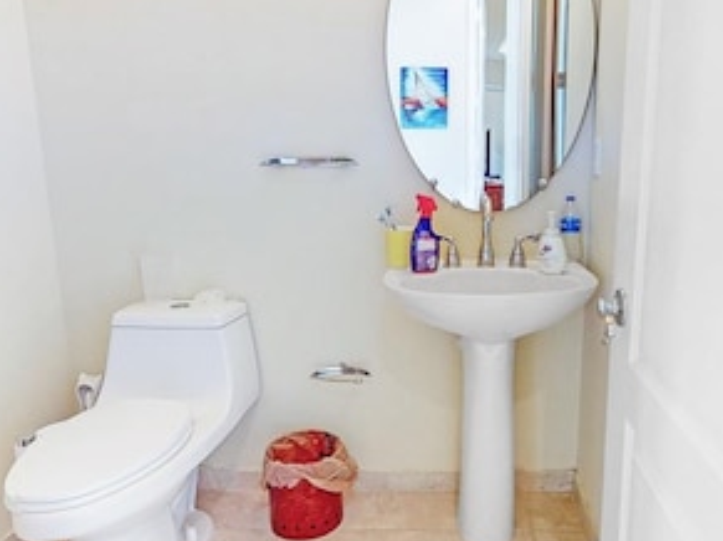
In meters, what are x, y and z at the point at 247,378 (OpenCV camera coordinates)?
(-0.32, 0.32, 1.91)

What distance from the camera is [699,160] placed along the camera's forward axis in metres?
0.70

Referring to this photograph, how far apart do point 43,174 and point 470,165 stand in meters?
1.25

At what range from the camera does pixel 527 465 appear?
1970mm

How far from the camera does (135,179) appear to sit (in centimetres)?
193

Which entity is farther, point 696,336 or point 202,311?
point 202,311

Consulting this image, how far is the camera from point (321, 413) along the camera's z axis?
6.65 feet

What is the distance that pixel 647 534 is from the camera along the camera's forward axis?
35.0 inches

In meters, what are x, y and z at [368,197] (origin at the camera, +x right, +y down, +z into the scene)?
(0.04, -0.22, 1.83)

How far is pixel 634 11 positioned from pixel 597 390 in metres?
1.10

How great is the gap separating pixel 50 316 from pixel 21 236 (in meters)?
0.27

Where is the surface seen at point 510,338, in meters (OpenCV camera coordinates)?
(0.39, 0.17, 1.53)

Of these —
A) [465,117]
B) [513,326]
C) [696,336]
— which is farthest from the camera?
[465,117]

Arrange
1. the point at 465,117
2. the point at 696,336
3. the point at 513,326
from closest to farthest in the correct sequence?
the point at 696,336 < the point at 513,326 < the point at 465,117

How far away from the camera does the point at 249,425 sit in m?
2.07

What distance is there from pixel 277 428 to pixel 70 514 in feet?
2.50

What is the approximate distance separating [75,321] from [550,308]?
4.79 feet

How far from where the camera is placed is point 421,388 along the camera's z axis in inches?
77.2

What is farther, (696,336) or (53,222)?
(53,222)

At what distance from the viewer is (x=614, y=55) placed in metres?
1.48

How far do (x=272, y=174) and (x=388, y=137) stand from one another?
0.36 m

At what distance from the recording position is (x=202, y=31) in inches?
71.3

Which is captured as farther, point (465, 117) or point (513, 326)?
point (465, 117)
